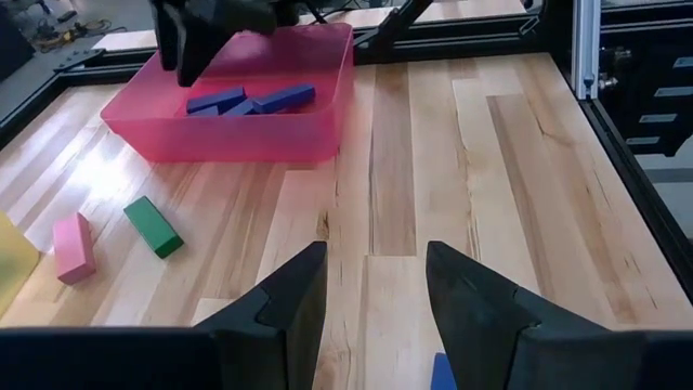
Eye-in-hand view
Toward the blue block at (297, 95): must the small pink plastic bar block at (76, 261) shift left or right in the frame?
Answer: Right
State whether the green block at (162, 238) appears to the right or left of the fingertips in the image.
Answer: Left
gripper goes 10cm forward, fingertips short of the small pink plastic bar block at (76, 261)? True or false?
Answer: True
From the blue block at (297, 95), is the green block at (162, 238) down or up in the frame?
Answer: Down
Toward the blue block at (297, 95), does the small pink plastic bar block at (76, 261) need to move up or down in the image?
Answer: Up
